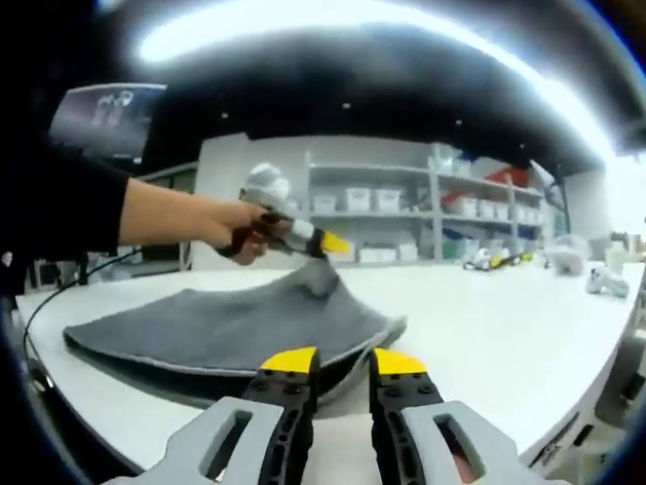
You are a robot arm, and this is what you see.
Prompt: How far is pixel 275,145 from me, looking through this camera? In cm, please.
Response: 291.9 cm.

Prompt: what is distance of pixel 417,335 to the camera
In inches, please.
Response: 8.0 in or so.

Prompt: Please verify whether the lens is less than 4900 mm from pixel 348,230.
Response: Yes.

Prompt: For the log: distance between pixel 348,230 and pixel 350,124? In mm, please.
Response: approx 1699 mm

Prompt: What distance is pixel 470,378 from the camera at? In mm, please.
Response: Its depth is about 105 mm.

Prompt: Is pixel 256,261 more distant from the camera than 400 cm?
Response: No.

